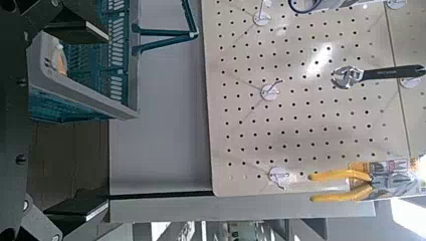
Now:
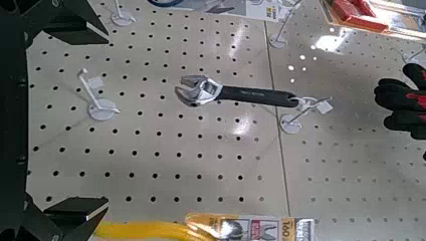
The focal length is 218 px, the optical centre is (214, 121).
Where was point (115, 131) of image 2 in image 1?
[280, 105]
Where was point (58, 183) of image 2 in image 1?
[257, 139]
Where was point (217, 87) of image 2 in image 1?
[360, 72]
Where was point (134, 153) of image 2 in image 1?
[295, 118]
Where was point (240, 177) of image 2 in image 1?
[369, 125]
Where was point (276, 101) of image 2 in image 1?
[406, 74]
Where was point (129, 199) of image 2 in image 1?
[298, 145]
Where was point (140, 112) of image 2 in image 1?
[292, 90]
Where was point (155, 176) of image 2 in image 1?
[311, 130]
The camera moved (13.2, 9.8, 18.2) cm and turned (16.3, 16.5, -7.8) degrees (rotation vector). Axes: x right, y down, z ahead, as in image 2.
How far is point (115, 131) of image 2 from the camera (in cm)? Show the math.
In image 1: (280, 105)
Lens distortion: small
Without the rotation = (280, 105) rotated by (-16.3, -16.5, 7.8) degrees = (213, 172)
Shift in x = 213 - 115 = 98 px
Pixels from centre = 213 - 214 = -1 px
Depth = (focal length * move right - pixels from centre * move ahead) / shift = (218 * 13.2 - (-1) * 18.2) / 98 = (2877.6 - (-18.2)) / 98 = 2895.8 / 98 = 29.5 cm
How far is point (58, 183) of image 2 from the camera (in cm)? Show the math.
In image 1: (257, 139)
Lens distortion: small
Without the rotation = (257, 139) rotated by (-16.3, -16.5, 7.8) degrees = (187, 206)
Shift in x = 187 - 58 = 129 px
Pixels from centre = 187 - 214 = -27 px
Depth = (focal length * move right - pixels from centre * move ahead) / shift = (218 * 13.2 - (-27) * 18.2) / 129 = (2877.6 - (-491.4)) / 129 = 3369 / 129 = 26.1 cm
